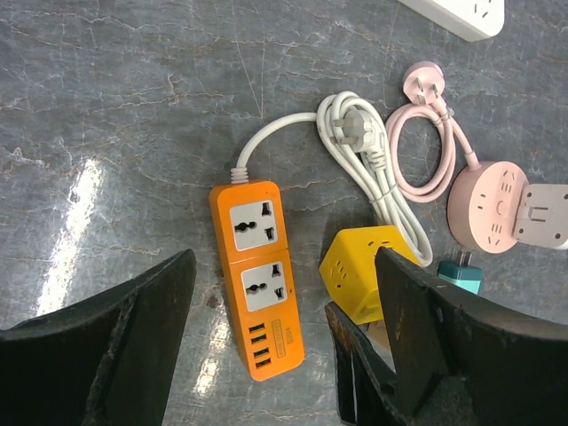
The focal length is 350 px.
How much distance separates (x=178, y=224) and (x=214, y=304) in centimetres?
7.4

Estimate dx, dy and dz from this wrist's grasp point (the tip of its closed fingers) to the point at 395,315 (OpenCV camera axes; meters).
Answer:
(0.039, 0.017, -0.027)

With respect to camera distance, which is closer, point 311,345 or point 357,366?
point 357,366

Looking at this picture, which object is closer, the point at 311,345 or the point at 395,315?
the point at 395,315

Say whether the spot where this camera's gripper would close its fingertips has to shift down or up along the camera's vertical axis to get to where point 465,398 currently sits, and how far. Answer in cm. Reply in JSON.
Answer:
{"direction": "down", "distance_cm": 2.2}

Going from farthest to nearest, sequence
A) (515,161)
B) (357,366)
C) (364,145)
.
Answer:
1. (515,161)
2. (364,145)
3. (357,366)

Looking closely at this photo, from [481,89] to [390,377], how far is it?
13.04 inches

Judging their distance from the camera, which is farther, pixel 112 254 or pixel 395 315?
pixel 112 254

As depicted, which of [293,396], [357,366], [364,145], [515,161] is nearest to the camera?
[357,366]

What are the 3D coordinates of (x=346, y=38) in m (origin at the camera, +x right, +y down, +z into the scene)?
(0.051, -0.157, 0.309)

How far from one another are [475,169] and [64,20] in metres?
0.380

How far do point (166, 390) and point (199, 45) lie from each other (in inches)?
9.40

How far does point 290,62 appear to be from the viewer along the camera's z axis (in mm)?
291

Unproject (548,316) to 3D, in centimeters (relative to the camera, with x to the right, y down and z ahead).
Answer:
(36.4, 14.3, 48.2)

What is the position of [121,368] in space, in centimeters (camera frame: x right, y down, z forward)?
(-4.1, 3.8, 8.4)

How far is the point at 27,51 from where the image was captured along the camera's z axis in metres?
0.221

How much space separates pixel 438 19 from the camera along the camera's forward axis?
1.100 feet

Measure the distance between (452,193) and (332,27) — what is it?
0.210m

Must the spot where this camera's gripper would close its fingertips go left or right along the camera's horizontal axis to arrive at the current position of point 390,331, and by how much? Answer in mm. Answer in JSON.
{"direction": "right", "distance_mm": 40}

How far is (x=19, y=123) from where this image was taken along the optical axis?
22.3cm

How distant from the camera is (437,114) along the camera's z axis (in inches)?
13.41

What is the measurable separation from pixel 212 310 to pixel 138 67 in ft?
0.638

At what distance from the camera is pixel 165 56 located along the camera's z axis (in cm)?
25.3

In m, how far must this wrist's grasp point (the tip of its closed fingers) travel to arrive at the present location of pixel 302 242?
0.166

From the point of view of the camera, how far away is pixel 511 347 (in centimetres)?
6.0

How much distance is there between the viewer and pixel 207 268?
0.929 feet

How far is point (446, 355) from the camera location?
3.30 inches
